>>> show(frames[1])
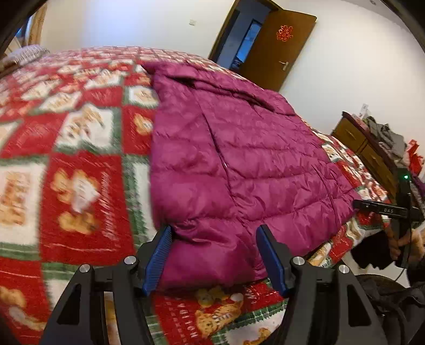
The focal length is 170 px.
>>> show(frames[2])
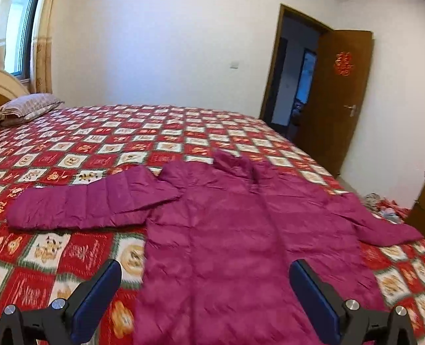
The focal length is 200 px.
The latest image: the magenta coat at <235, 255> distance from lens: 0.262 meters
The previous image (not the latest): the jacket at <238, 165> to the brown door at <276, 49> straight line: 2.594 meters
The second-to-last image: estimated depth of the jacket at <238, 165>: 0.166 meters
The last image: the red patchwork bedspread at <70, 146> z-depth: 0.540 meters
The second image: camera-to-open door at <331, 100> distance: 2.020 meters
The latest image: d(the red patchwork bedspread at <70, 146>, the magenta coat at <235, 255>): 0.597 meters
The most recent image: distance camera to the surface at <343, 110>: 1.860 meters
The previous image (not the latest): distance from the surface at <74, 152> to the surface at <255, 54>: 2.884 meters
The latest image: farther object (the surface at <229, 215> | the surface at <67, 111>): The surface at <67, 111>
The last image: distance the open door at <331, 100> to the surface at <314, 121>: 0.399 meters
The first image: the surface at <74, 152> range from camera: 0.114 meters
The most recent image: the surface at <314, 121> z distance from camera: 2.346 meters
